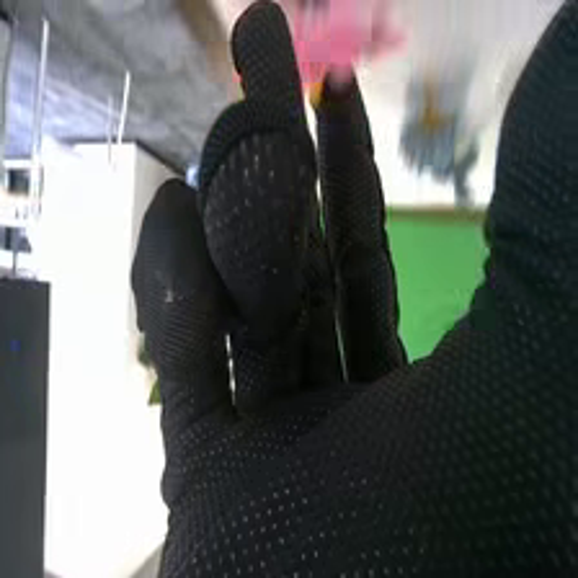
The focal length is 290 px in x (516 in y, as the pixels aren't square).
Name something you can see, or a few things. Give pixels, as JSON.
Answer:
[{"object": "blurred pink flower", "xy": [341, 32]}]

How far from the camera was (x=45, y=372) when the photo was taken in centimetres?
59.4
